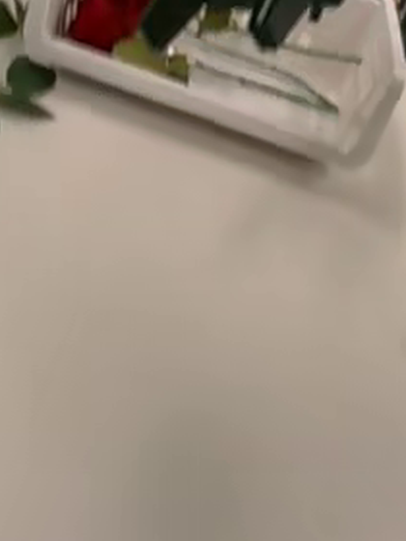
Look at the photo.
the surface at x=31, y=22 camera range: 0.72m
the surface at x=142, y=196 distance to camera: 0.65m
measured depth of the surface at x=64, y=371: 0.48m
true distance the surface at x=275, y=385 to the surface at x=142, y=196: 0.21m
